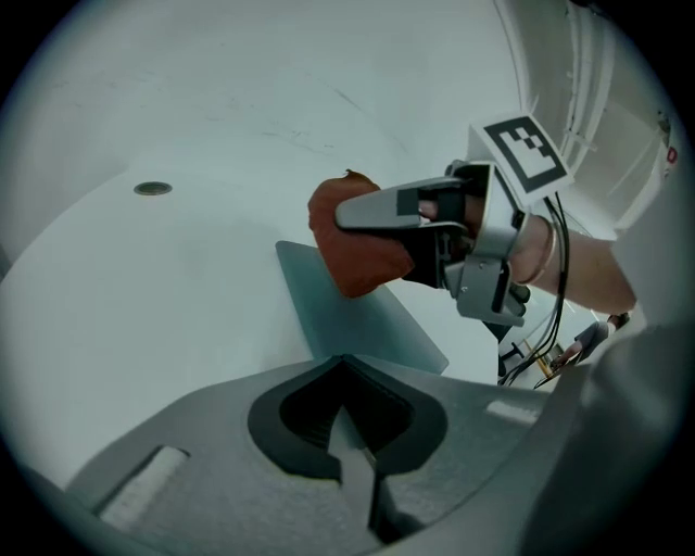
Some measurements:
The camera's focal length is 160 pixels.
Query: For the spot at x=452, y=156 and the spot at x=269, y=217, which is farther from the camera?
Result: the spot at x=452, y=156
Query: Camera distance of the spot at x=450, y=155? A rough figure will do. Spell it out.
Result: fifty-seven centimetres
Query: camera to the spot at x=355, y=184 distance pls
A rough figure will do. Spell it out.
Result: fifteen centimetres
